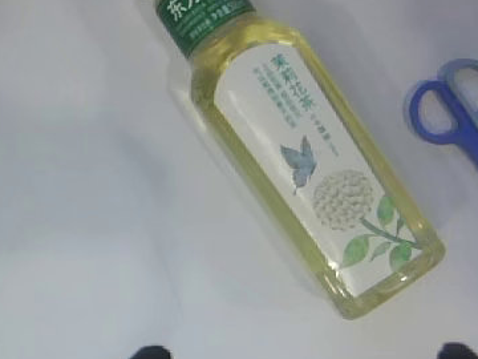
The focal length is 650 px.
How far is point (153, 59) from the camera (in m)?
0.343
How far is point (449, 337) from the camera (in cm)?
35.0
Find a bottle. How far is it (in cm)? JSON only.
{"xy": [264, 92], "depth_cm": 28.5}
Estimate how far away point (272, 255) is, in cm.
34.5
